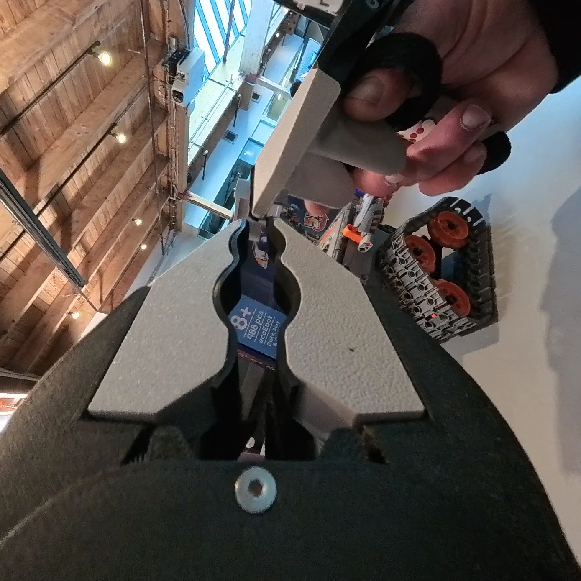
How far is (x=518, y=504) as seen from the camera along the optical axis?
59 mm

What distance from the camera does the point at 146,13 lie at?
3.907 metres

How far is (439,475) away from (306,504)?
0.077 ft

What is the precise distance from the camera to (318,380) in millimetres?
72

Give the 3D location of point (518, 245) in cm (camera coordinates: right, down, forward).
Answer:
(16.9, -3.7, 27.0)

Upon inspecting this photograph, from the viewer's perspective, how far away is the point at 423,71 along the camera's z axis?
0.446 ft

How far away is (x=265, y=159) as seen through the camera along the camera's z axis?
0.137m

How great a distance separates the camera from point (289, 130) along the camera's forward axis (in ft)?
0.434

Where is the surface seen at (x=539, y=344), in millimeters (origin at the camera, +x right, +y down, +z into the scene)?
(147, 29, 223)

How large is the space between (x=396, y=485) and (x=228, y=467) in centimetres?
2.5

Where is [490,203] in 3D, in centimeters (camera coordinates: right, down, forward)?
(17.9, -8.3, 31.9)

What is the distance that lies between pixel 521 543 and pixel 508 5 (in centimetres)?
19.8

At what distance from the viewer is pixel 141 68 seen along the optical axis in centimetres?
403.1

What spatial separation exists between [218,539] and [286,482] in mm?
12

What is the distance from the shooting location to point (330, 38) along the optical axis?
0.421ft

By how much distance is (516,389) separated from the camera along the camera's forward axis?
22.6cm
